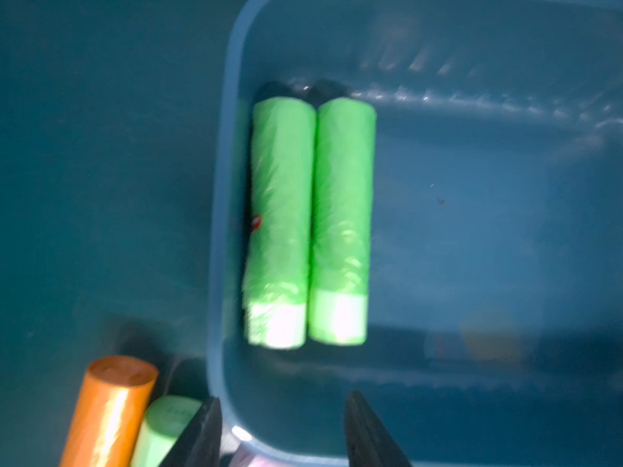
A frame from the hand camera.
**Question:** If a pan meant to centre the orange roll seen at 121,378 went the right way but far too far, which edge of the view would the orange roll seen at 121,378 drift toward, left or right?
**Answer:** right

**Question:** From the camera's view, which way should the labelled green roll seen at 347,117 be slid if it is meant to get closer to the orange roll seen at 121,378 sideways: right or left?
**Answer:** left

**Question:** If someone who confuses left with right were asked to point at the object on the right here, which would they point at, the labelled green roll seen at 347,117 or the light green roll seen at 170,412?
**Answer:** the light green roll

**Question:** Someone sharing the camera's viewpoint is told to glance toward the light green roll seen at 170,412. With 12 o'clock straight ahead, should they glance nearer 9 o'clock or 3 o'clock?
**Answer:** 9 o'clock

